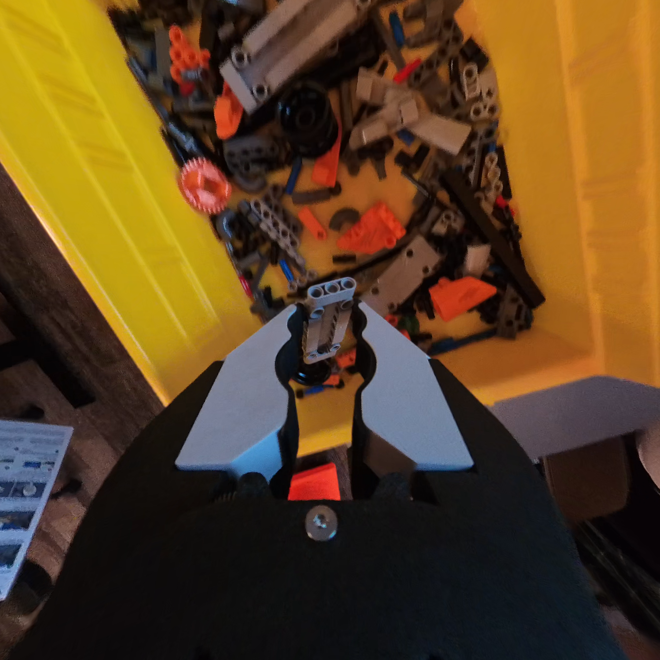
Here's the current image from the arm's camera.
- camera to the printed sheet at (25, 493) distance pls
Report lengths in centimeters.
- I'd say 73.6 cm.
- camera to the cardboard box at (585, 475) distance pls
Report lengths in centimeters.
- I'd say 35.3 cm.
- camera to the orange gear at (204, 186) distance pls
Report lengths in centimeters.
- I'd say 17.0 cm.
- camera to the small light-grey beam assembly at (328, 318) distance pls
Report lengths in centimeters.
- I'd say 14.7 cm.
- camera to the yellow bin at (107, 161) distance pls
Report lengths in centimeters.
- I'd say 12.3 cm.
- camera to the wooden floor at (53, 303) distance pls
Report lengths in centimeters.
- I'd say 97.9 cm.
